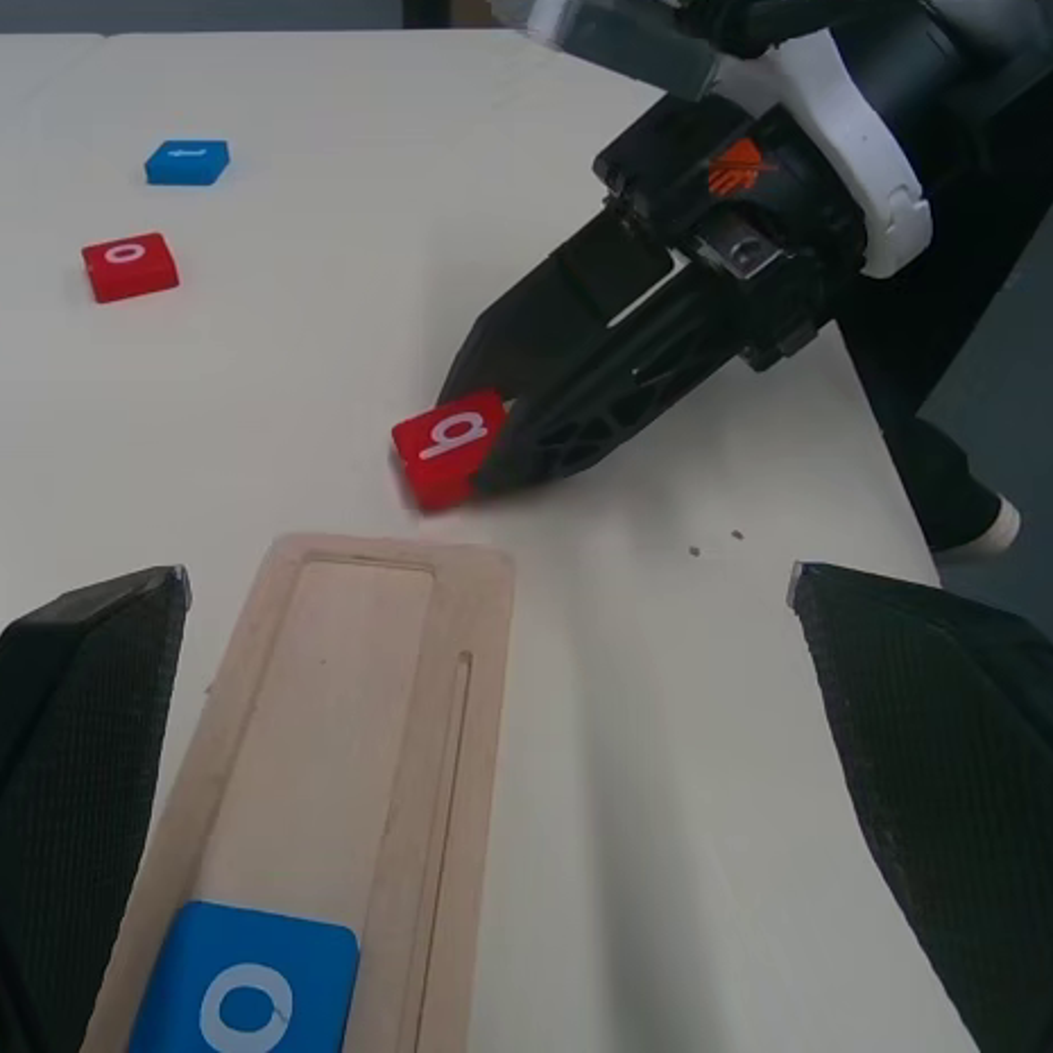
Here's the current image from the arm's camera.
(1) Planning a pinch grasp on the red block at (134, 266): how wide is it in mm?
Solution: About 30mm
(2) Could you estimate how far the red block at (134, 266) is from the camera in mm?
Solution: About 324mm
